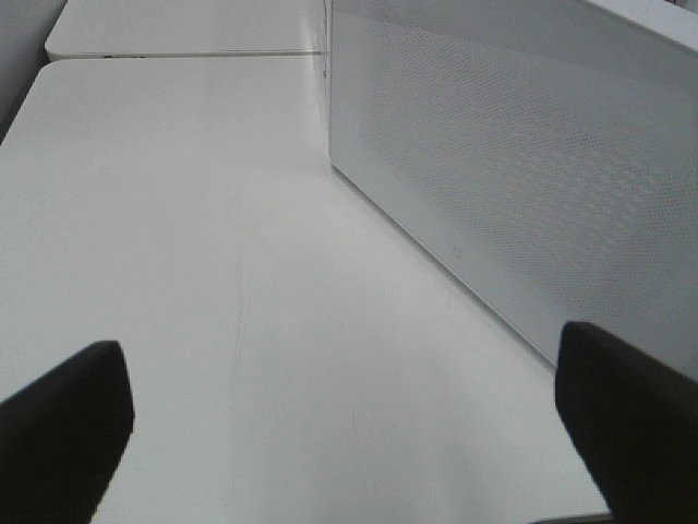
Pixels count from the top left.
[request] Looking at this photo, what's the depth of the point at (459, 300)? Reply in plain English.
[reply] The z-distance from the camera to the point at (459, 300) is 442 mm.
[request] Please tell me the depth of the point at (373, 464) as seen from the camera. Reply in plain English.
[reply] The camera sees the point at (373, 464) at a depth of 352 mm.
[request] How far is the point at (93, 190) from me, looking through this camera? Reply in plain English.
[reply] By my estimate, the point at (93, 190) is 523 mm from the camera.
[request] quick check: the point at (195, 359) or the point at (638, 177) closer to cam? Reply in plain English.
[reply] Of the point at (195, 359) and the point at (638, 177), the one in front from the camera's view is the point at (638, 177).
[request] Depth of the point at (408, 284) from the viewer? Reply in plain English.
[reply] From where the picture was taken, the point at (408, 284) is about 452 mm away.
[request] Looking at this photo, what's the depth of the point at (338, 88)? Reply in plain English.
[reply] From where the picture was taken, the point at (338, 88) is about 473 mm away.
[request] Distance from the point at (638, 177) to the point at (338, 88)? Reply in plain English.
[reply] The segment joining the point at (338, 88) and the point at (638, 177) has a length of 268 mm.
